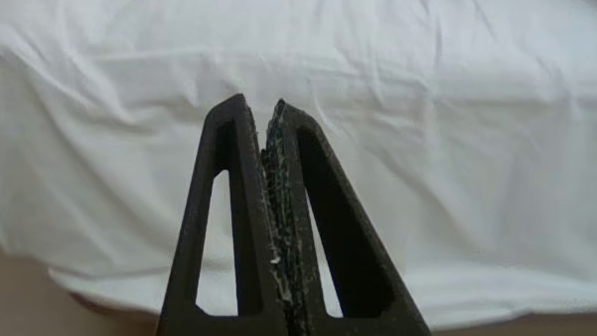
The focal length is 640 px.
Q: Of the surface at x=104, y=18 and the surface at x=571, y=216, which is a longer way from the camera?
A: the surface at x=571, y=216
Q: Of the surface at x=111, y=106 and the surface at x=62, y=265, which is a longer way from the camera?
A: the surface at x=62, y=265
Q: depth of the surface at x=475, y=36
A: 507 millimeters
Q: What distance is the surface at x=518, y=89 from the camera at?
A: 505 millimeters
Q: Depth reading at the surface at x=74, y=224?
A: 539 millimeters
